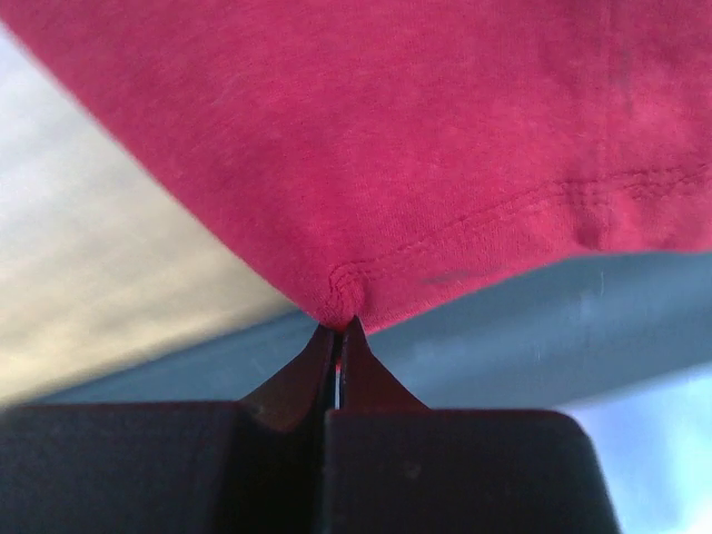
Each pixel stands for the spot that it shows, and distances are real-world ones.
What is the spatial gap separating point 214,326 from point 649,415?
0.231 meters

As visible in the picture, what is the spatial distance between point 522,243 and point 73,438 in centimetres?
12.8

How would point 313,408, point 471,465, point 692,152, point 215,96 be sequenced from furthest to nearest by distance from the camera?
point 692,152 > point 215,96 > point 313,408 > point 471,465

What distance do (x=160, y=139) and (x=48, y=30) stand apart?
2.8 cm

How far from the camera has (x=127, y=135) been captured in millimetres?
100

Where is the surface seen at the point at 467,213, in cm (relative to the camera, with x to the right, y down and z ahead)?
(3.2, -1.8, 12.9)

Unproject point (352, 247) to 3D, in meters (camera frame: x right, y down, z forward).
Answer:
(-0.002, -0.008, 0.132)

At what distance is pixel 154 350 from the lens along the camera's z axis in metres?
0.153

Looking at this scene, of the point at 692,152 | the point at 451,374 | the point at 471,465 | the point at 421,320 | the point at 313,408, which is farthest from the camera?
the point at 451,374

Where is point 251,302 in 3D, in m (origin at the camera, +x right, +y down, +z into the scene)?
(-0.035, 0.010, 0.142)

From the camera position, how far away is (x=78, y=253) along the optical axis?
0.120m

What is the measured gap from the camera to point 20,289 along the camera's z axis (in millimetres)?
127

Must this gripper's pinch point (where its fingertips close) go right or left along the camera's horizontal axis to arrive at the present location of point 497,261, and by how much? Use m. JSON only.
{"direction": "right", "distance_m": 0.051}

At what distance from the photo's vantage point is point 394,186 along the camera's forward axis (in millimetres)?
121

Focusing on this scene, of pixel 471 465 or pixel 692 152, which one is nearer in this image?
pixel 471 465

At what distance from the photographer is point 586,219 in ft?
0.432

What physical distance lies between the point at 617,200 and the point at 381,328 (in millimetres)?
85

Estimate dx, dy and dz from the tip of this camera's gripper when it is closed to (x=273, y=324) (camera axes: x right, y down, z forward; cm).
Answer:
(-2.3, -0.1, 0.2)

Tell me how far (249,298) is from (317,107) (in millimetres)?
66

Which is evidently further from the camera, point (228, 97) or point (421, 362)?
point (421, 362)

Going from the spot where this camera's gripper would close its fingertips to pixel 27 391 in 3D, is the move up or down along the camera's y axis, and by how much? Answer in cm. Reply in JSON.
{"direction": "down", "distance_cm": 2.5}

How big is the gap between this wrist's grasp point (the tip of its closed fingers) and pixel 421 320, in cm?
3.0

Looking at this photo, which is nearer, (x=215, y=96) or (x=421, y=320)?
(x=215, y=96)

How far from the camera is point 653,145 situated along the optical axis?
0.389 ft

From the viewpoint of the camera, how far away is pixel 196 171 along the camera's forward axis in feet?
0.358

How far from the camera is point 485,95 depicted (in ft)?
0.348

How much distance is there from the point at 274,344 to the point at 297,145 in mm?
77
